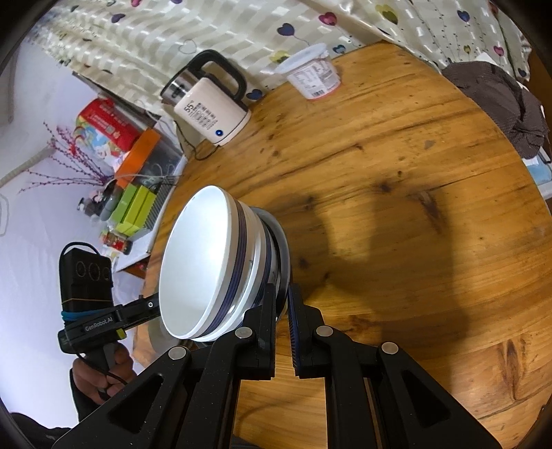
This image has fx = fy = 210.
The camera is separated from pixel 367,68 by 0.300 metres.
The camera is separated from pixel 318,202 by 0.236 metres.
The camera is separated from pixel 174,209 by 0.550 metres.
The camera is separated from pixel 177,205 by 0.552 metres.
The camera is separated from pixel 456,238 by 0.125 metres.
